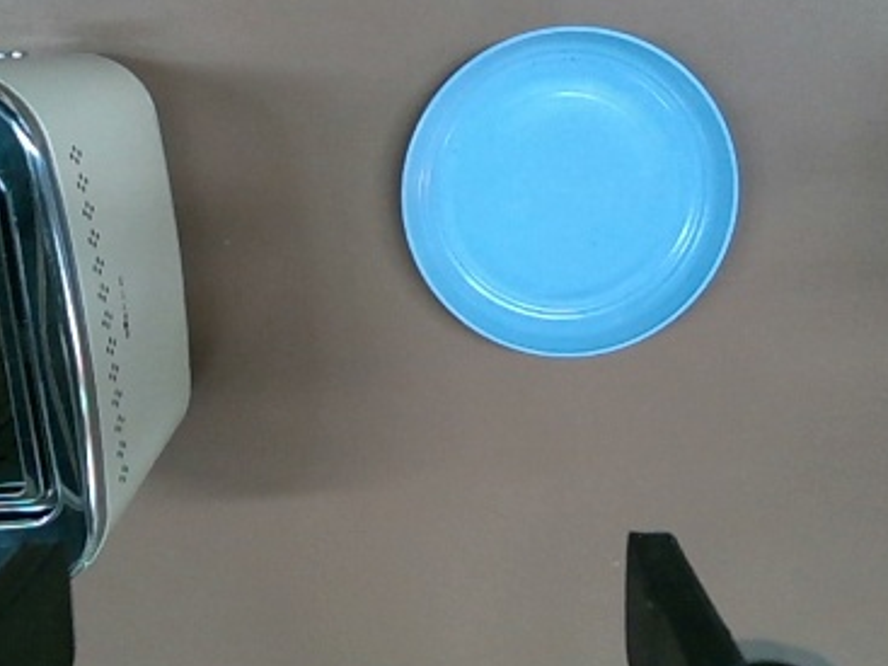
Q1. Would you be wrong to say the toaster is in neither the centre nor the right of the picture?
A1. no

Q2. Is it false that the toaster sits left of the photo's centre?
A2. no

